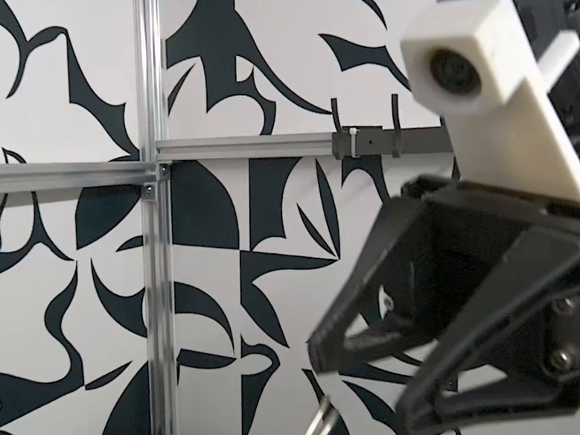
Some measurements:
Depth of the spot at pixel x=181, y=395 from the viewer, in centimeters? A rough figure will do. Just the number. 84
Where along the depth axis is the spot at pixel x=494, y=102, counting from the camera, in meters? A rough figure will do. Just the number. 0.17
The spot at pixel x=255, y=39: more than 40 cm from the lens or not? Yes
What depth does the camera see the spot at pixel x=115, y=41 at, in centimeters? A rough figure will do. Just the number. 74
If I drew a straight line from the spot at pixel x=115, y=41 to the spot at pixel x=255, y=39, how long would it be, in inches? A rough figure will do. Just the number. 8
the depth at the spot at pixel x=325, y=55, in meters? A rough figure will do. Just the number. 0.70
